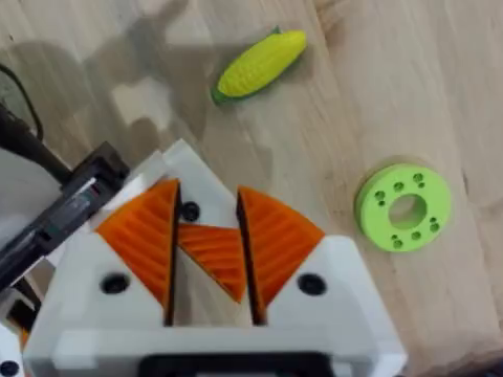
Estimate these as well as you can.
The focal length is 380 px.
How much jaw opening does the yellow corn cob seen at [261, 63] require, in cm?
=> Best guess: 3.4 centimetres.
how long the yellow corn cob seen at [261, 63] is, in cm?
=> Approximately 9.3 centimetres.
